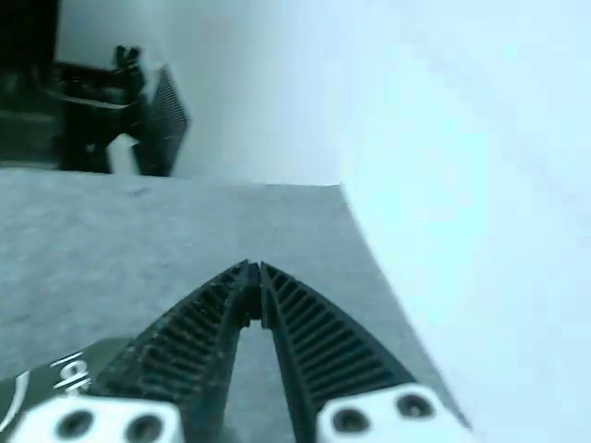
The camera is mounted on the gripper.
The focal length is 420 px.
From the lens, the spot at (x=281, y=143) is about 0.736 m away.
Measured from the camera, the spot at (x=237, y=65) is 0.834 m away.
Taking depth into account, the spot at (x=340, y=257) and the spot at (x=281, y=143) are 0.290 m apart.
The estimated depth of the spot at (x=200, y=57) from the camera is 0.970 m.
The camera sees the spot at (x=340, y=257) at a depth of 0.524 m.
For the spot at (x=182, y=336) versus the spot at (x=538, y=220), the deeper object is the spot at (x=538, y=220).
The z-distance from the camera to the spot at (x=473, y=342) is 0.448 m.
